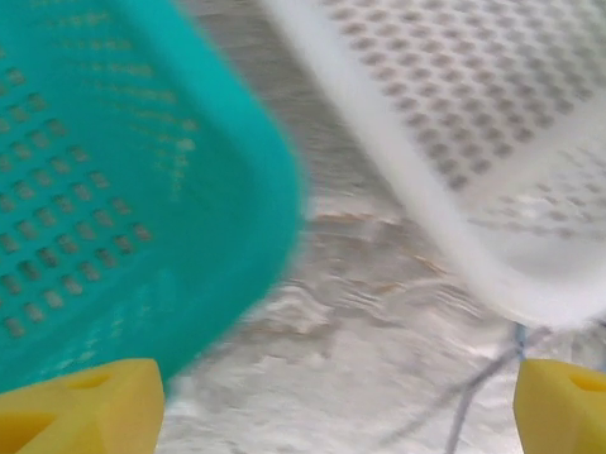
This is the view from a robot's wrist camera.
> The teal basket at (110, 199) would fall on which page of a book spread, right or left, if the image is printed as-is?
left
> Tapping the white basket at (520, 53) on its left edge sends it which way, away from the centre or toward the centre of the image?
away from the centre
